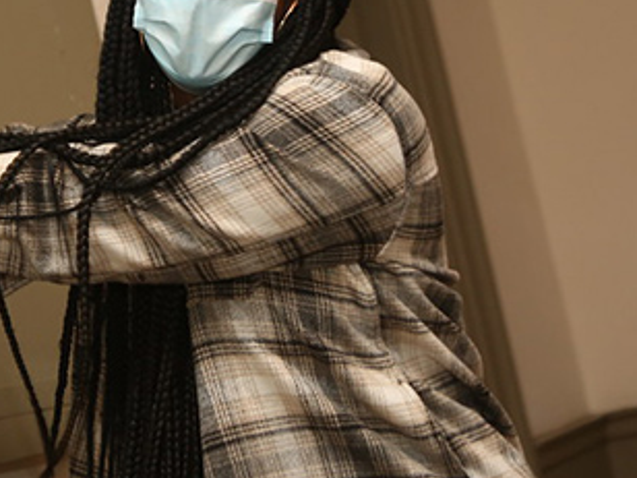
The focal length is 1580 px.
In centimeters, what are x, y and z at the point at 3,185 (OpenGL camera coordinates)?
(-30, 5, -149)

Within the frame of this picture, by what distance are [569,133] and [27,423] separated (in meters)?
2.81

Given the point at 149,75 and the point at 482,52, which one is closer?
the point at 149,75

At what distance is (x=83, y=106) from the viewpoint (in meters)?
2.57

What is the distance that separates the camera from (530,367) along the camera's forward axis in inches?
175

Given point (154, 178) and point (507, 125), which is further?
point (507, 125)

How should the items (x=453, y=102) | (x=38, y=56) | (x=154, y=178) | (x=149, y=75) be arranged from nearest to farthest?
(x=154, y=178) < (x=149, y=75) < (x=38, y=56) < (x=453, y=102)

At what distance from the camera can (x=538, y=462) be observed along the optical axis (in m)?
4.20

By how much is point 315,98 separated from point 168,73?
308mm

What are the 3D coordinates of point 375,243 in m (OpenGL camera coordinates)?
(0.06, 0.00, -1.61)

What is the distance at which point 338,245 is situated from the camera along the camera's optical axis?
5.22 ft

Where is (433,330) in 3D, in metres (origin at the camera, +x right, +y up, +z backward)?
(0.12, -0.10, -1.70)

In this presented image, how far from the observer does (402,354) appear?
1632mm

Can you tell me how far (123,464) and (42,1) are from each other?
1148 mm

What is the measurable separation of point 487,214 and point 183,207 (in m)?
3.03

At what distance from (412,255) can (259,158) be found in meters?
0.25

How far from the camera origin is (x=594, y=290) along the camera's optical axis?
4803 millimetres

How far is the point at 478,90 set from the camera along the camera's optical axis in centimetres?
464

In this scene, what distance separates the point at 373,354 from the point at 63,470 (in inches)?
42.9

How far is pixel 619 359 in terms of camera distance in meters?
4.77

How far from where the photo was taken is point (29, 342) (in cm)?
235

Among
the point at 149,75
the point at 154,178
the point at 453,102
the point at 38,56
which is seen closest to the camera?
the point at 154,178
